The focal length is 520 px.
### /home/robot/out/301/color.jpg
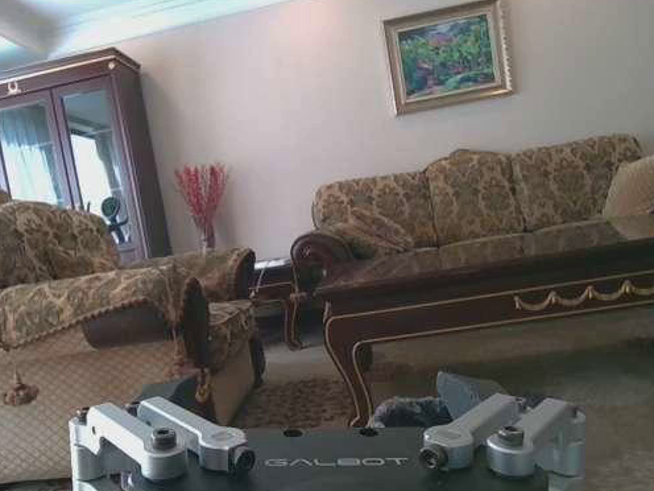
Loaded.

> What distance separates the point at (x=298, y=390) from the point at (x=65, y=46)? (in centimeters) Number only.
321
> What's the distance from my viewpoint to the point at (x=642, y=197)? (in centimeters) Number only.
292
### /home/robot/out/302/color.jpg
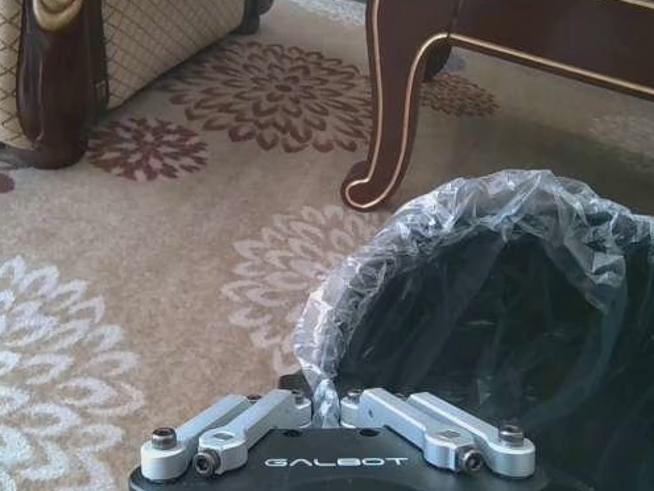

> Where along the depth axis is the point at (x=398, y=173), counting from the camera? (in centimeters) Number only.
87
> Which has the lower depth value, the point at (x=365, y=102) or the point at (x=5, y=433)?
point at (x=5, y=433)
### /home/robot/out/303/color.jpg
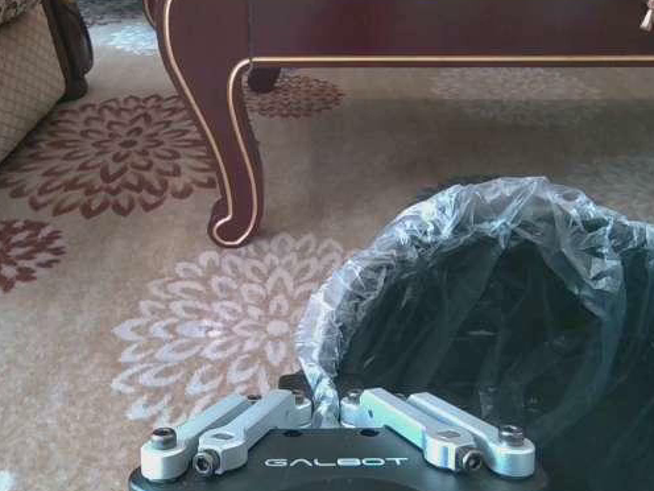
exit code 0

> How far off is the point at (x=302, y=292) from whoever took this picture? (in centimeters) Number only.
79
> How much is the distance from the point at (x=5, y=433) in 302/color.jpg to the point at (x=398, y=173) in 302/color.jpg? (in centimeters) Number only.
65
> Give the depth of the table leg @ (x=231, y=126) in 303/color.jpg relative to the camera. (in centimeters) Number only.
75
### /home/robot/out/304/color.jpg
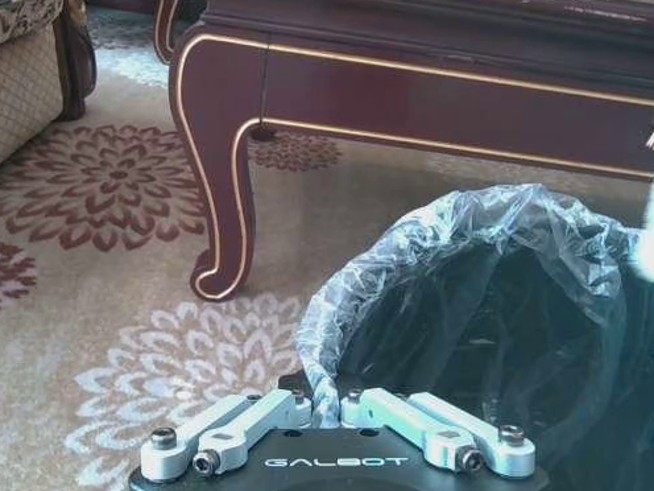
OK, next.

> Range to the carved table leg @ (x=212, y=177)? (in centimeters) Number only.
72
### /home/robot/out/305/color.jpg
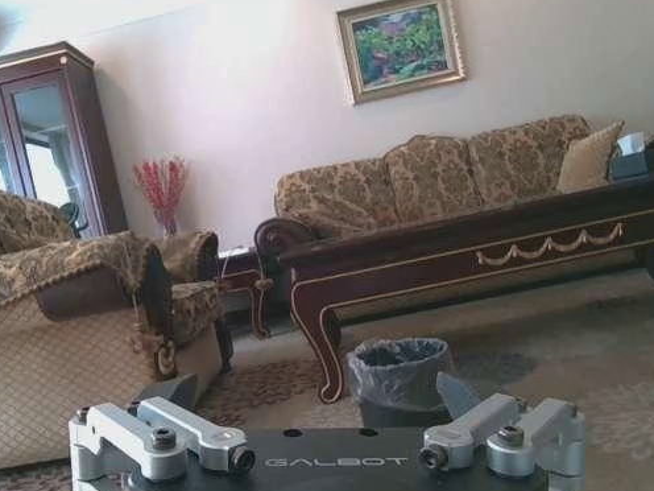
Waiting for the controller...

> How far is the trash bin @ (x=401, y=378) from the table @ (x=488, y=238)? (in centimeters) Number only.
76
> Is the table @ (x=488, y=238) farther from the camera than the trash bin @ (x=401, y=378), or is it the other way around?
table
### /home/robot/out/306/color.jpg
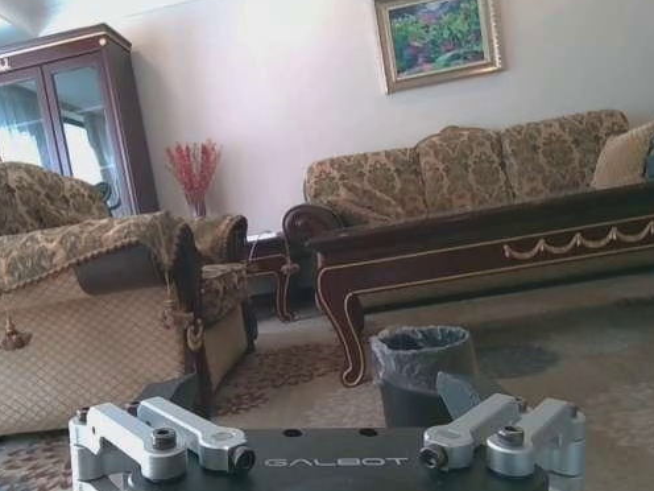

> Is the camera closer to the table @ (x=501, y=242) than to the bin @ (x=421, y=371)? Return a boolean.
false
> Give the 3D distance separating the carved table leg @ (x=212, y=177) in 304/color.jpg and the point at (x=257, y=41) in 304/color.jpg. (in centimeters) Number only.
19
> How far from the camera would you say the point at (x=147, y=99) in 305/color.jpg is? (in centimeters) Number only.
371
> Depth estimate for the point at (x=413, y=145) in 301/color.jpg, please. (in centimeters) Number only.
370
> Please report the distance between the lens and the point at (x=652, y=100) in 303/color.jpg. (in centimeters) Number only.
143
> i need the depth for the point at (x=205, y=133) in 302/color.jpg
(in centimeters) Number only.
101
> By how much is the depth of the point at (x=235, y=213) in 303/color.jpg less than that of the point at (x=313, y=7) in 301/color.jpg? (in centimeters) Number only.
285
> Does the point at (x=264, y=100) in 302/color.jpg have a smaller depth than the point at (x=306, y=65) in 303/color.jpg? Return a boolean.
false
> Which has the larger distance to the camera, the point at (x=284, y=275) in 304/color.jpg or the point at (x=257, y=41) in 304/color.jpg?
point at (x=284, y=275) in 304/color.jpg
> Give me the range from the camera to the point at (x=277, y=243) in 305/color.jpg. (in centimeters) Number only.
279
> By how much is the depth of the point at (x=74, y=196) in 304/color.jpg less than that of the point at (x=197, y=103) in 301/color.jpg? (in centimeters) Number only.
274
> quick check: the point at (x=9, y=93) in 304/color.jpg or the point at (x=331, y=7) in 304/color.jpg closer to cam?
point at (x=331, y=7) in 304/color.jpg
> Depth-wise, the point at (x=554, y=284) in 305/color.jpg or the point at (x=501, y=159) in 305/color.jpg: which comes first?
point at (x=554, y=284) in 305/color.jpg
